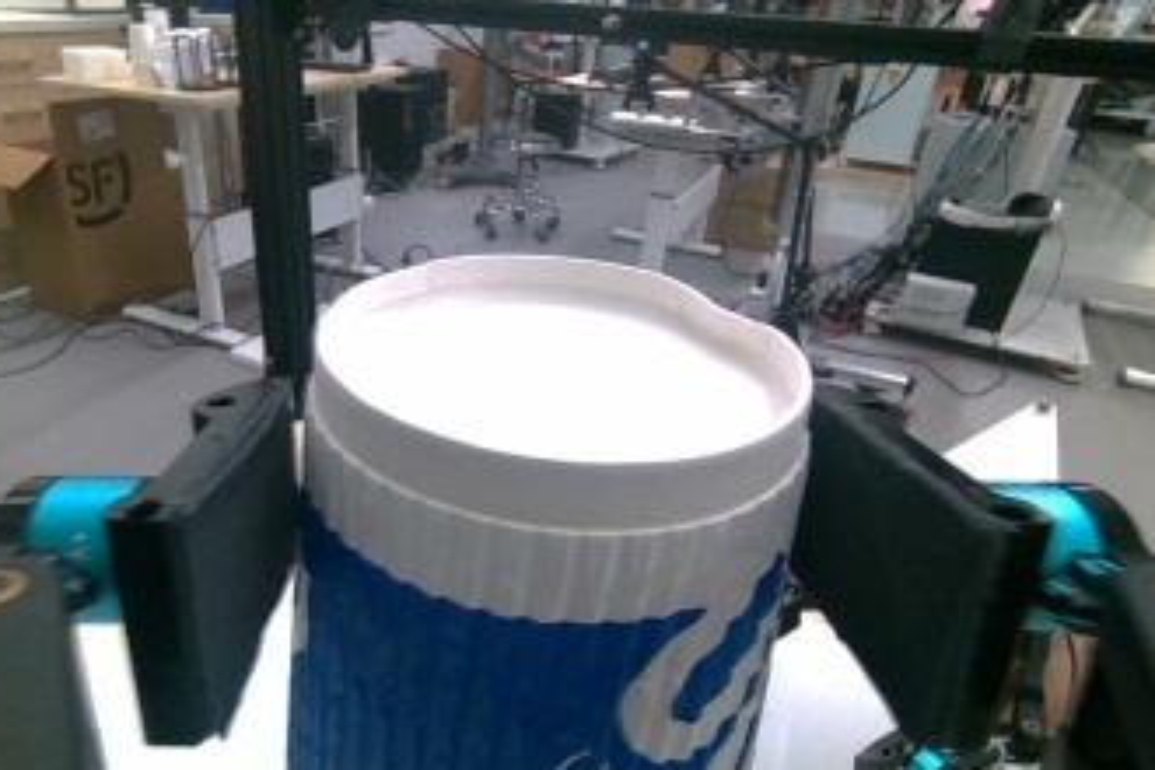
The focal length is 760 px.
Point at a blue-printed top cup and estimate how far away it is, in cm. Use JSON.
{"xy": [551, 579], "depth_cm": 7.2}
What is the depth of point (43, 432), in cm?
186.7
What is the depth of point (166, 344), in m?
2.320
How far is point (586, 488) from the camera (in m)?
0.070
